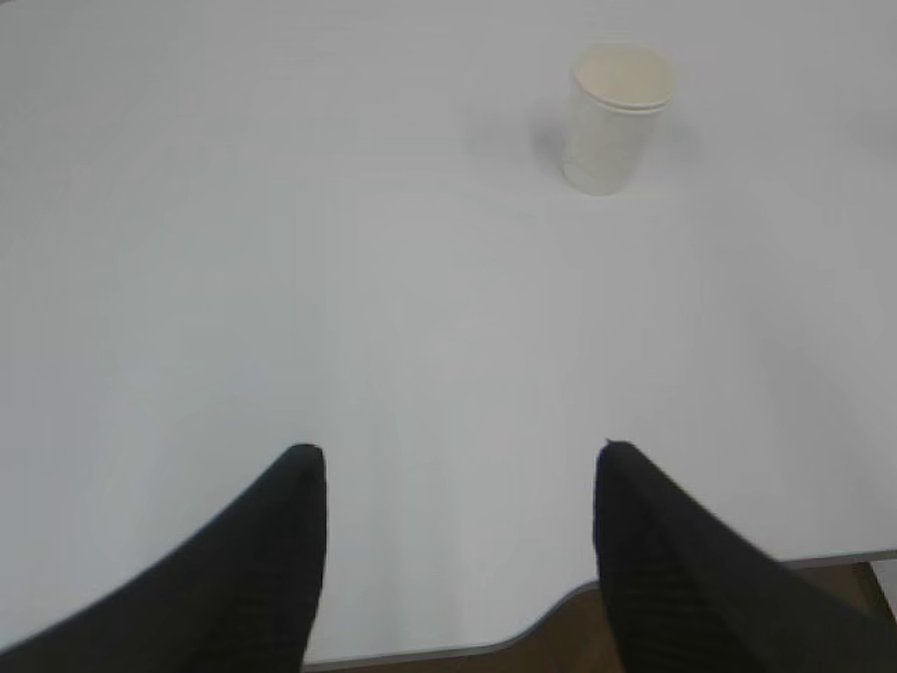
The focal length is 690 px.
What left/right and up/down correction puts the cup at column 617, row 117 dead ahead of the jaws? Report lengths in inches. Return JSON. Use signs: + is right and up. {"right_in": 4.1, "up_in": 1.2}
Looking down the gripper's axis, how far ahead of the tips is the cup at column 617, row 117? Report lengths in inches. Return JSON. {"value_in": 14.4}
